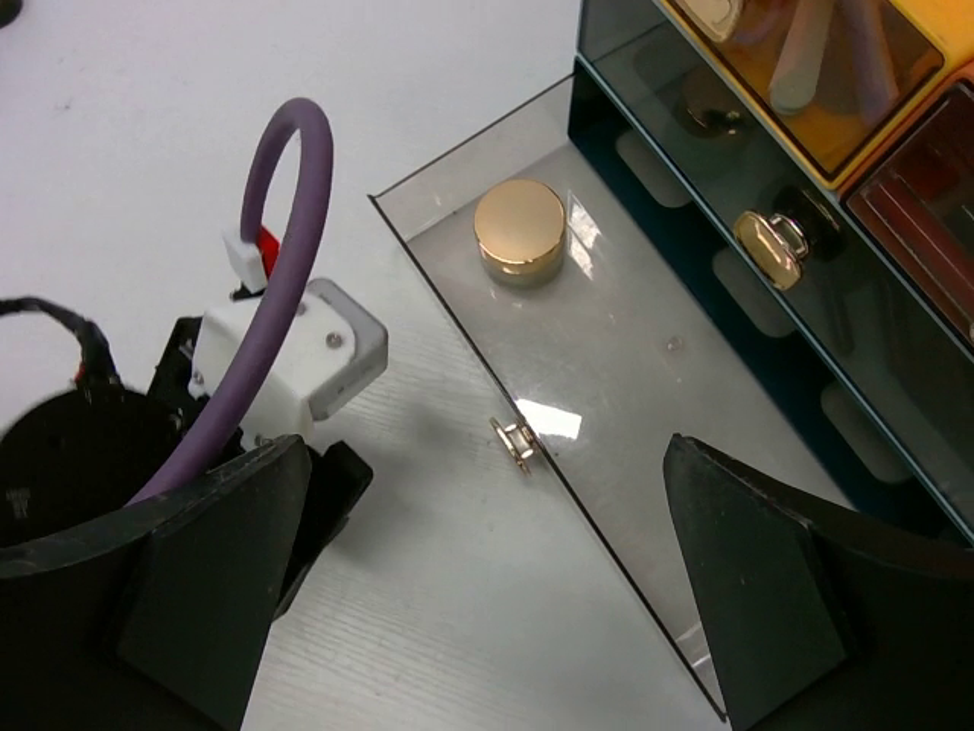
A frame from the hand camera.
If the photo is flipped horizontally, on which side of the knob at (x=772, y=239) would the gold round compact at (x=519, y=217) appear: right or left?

Right.

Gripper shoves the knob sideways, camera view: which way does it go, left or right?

Right.

